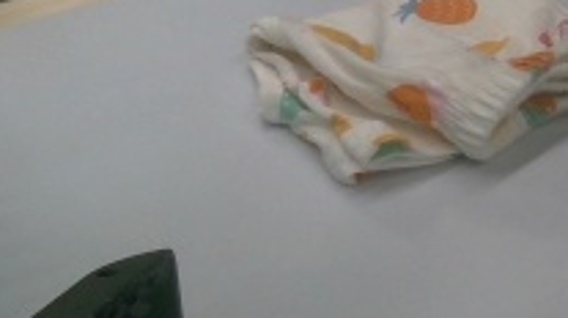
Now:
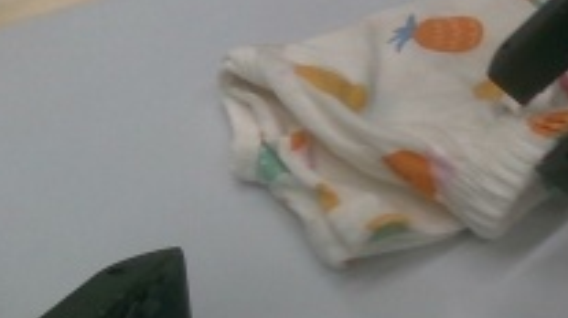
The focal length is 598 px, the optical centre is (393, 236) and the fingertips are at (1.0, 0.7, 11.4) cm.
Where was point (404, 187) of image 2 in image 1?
[406, 120]
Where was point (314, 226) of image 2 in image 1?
[328, 149]
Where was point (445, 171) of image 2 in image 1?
[440, 99]
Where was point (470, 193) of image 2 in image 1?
[460, 117]
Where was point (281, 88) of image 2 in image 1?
[301, 43]
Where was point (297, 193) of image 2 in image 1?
[314, 126]
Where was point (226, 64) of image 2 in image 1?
[253, 30]
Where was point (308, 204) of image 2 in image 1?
[324, 132]
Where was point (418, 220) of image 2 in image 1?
[417, 143]
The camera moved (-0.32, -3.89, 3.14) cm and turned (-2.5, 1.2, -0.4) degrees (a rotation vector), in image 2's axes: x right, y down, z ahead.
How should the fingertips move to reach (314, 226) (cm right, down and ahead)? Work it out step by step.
Same point in image 1: (328, 149)
Lens distortion: small
Corrected for the turn = (328, 149) rotated by (2.5, -1.2, 0.4) degrees = (315, 121)
Parallax in y = 121 - 226 = -105 px
Pixels from centre = 121 - 236 = -115 px
Depth = (focal length × move down - pixels from centre × move ahead) / parallax = (598 × (-3.89) - (-115) × 3.14) / (-105) = (-2326.22 - (-361.1)) / (-105) = -1965.12 / (-105) = 18.7 cm
Right of the camera = (x - centre x) × depth / focal length = (314 - 393) × 18.7 / 598 = -2.5 cm
Down from the camera = (y - centre y) × depth / focal length = (226 - 236) × 18.7 / 598 = -0.3 cm
Offset = (right, down, depth) - fingertips = (-2.5, -0.3, 18.7) - (1.0, 0.7, 11.4) = (-3.5, -1.0, 7.3) cm
Between the fingers? no
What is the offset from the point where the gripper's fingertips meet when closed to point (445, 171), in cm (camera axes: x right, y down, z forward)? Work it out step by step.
Same point in image 1: (440, 99)
Lens distortion: small
Corrected for the turn = (440, 99) rotated by (2.5, -1.2, 0.4) degrees = (429, 72)
Parallax in y = 72 - 171 = -99 px
Pixels from centre = 72 - 236 = -164 px
Depth = (focal length × move down - pixels from centre × move ahead) / parallax = (598 × (-3.89) - (-164) × 3.14) / (-99) = (-2326.22 - (-514.96)) / (-99) = -1811.26 / (-99) = 18.3 cm
Right of the camera = (x - centre x) × depth / focal length = (445 - 393) × 18.3 / 598 = 1.6 cm
Down from the camera = (y - centre y) × depth / focal length = (171 - 236) × 18.3 / 598 = -2.0 cm
Offset = (right, down, depth) - fingertips = (1.6, -2.0, 18.3) - (1.0, 0.7, 11.4) = (0.6, -2.7, 6.9) cm
Between the fingers? no
